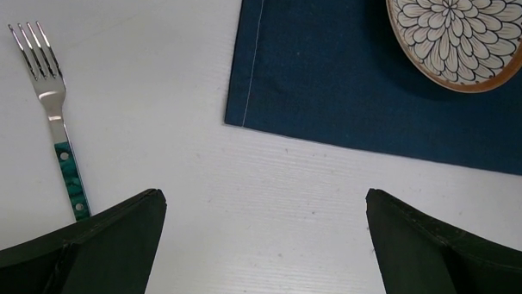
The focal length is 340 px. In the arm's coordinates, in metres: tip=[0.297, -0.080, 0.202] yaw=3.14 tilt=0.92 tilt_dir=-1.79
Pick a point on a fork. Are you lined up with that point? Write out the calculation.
Fork: pixel (46, 77)
Where the gripper would land if lowered straight down: (220, 175)
Offset right in the picture ≈ -0.148 m
Offset up in the picture ≈ 0.089 m
Picture right, in the arm's axes = (cos(yaw), sin(yaw)) = (cos(3.14), sin(3.14)) = (-1.000, 0.002)
Picture up, in the arm's axes = (-sin(yaw), cos(yaw)) = (-0.002, -1.000)
Move = offset right · picture right + offset up · picture up = -0.148 · (-1.000, 0.002) + 0.089 · (-0.002, -1.000) = (0.148, -0.089) m
Target = tip + move = (0.297, -0.080) + (0.148, -0.089) = (0.445, -0.169) m
Length of the move = √(0.148² + (-0.089)²) = 0.173 m
Lined up (within 0.02 m)? 0.173 ≥ 0.02, so no
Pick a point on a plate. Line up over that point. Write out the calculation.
Plate: pixel (463, 5)
Where the gripper would land if lowered straight down: (220, 175)
Offset right in the picture ≈ 0.283 m
Offset up in the picture ≈ 0.193 m
Picture right, in the arm's axes = (cos(yaw), sin(yaw)) = (cos(3.14), sin(3.14)) = (-1.000, 0.002)
Picture up, in the arm's axes = (-sin(yaw), cos(yaw)) = (-0.002, -1.000)
Move = offset right · picture right + offset up · picture up = 0.283 · (-1.000, 0.002) + 0.193 · (-0.002, -1.000) = (-0.283, -0.192) m
Target = tip + move = (0.297, -0.080) + (-0.283, -0.192) = (0.014, -0.272) m
Length of the move = √((-0.283)² + (-0.192)²) = 0.342 m
Lined up to begin with (within 0.02 m)? 0.342 ≥ 0.02, so no
